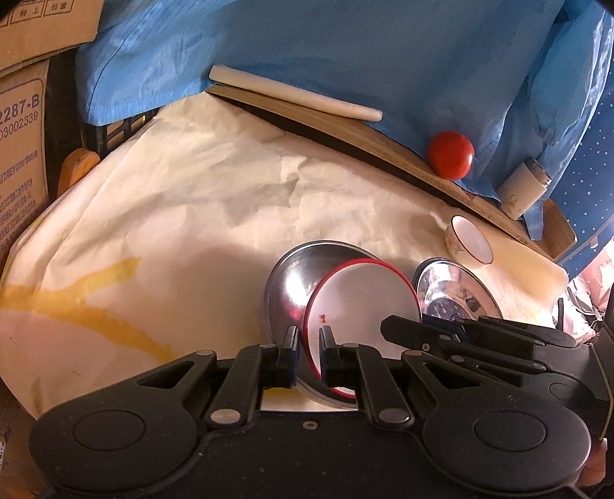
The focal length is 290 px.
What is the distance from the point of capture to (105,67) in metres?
0.137

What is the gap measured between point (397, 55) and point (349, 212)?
0.756 feet

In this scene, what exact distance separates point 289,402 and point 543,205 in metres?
0.584

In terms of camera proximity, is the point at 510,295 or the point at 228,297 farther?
the point at 510,295

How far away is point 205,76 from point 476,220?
457 millimetres

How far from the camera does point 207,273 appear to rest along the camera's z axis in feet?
0.686

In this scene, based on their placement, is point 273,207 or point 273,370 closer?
point 273,370

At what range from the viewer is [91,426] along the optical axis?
0.044m

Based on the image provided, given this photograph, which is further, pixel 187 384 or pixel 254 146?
pixel 254 146

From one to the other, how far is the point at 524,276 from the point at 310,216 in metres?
0.421

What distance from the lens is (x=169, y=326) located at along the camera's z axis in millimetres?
173

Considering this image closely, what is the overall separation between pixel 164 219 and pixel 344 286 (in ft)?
0.502

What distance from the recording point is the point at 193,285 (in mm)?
198

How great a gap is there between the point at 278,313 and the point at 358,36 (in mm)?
342

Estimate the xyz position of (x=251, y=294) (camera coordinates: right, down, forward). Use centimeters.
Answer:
(-4.6, 2.4, 21.9)

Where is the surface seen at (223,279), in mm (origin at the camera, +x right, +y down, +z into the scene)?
(-67, 12, 214)

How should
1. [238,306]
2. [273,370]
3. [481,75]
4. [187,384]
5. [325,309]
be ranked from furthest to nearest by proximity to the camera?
[481,75], [238,306], [325,309], [273,370], [187,384]

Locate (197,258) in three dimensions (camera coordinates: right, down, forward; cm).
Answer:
(-8.8, -0.4, 21.1)

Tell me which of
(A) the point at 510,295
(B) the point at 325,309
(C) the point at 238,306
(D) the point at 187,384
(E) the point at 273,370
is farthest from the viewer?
(A) the point at 510,295

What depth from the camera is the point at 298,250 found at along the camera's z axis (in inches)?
7.82

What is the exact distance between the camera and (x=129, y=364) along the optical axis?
0.144 m

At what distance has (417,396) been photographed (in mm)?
74

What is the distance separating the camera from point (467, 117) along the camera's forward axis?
1.077 ft
